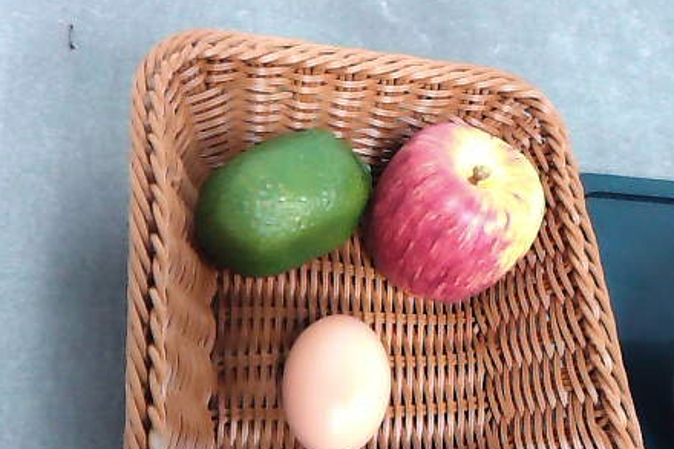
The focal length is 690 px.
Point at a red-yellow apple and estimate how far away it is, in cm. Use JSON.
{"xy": [460, 203], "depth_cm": 27.5}
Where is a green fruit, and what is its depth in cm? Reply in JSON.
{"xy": [285, 203], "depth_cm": 27.4}
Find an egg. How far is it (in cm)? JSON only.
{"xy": [337, 368], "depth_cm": 27.2}
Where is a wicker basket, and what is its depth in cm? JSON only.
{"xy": [510, 380], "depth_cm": 31.9}
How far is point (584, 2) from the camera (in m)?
0.47
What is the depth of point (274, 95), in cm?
31.5
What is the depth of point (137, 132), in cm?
27.0
